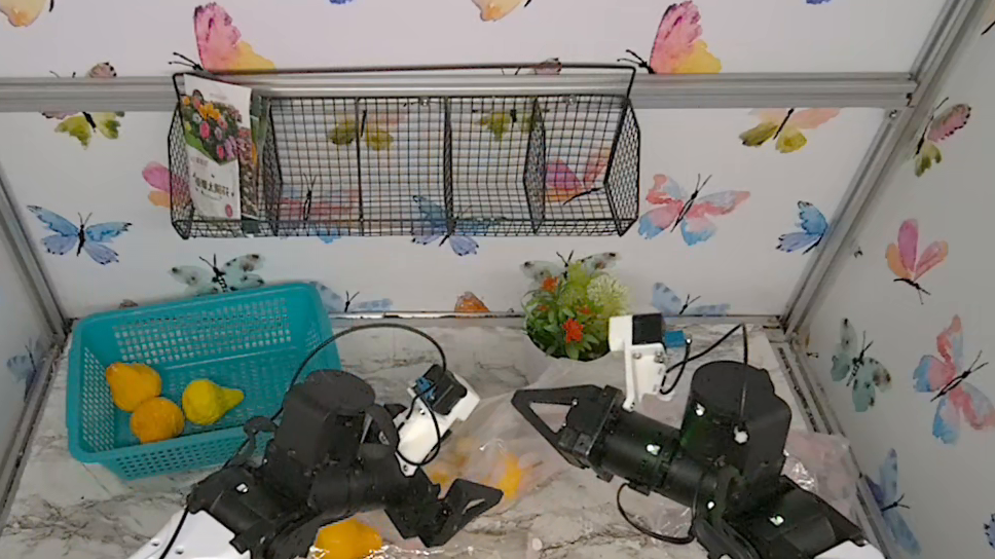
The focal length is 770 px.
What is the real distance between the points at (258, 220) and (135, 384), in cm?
32.3
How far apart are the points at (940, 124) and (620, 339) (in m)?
0.611
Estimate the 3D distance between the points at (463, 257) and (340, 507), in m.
0.660
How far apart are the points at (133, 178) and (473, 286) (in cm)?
52.3
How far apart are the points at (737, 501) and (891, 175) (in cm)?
70.4
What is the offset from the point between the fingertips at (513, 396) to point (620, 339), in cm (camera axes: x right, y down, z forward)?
8.6, -4.9, -4.4
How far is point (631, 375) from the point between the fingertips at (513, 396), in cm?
10.9
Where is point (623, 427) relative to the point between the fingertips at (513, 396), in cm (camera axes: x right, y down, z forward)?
7.8, 2.6, -7.7
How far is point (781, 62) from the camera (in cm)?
94.8
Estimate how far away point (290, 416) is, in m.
0.578
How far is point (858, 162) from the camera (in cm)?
104.3
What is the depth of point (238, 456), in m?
0.627
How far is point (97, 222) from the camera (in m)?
1.130
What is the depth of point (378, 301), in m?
1.270
